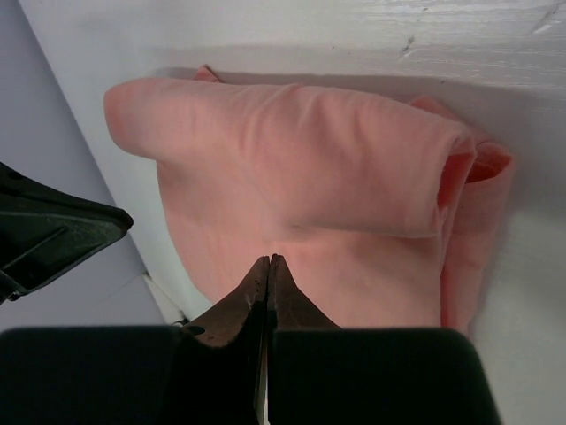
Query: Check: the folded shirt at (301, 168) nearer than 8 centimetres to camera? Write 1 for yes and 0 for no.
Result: 0
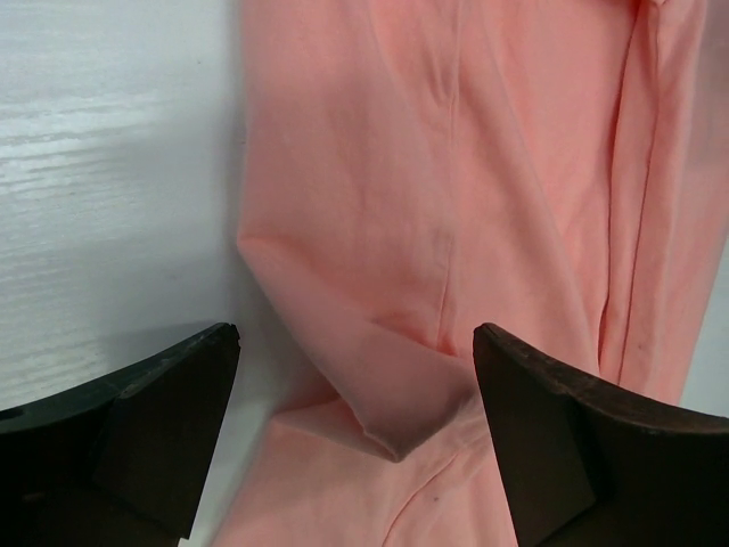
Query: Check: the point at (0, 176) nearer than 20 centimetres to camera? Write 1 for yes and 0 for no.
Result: 1
